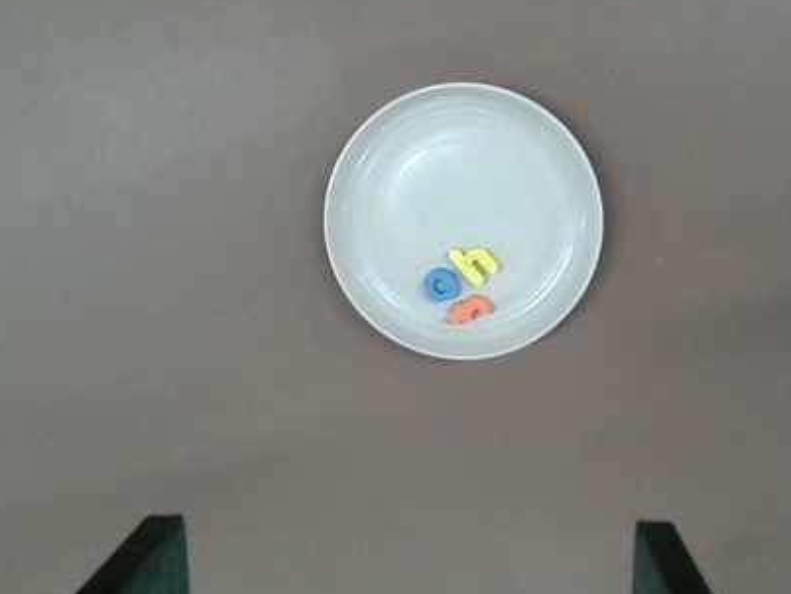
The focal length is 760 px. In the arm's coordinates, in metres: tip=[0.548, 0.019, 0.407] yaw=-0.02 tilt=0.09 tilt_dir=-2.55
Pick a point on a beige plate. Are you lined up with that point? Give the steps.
Beige plate: at (424, 179)
Going straight down, the gripper lands at: (488, 249)
Gap right in the picture ~ -0.046 m
Gap up in the picture ~ 0.051 m
Picture right, in the arm's axes = (cos(yaw), sin(yaw)) = (cos(-0.02), sin(-0.02)) = (1.000, -0.020)
Picture up, in the arm's axes = (-sin(yaw), cos(yaw)) = (0.020, 1.000)
Move = gap right * picture right + gap up * picture up = -0.046 * (1.000, -0.020) + 0.051 * (0.020, 1.000) = (-0.045, 0.052) m
Goal = tip + move = (0.548, 0.019) + (-0.045, 0.052) = (0.503, 0.071) m
Length of the move = sqrt((-0.045)**2 + 0.052**2) = 0.069 m
Lined up (within 0.02 m)? 0.069 >= 0.02, so no
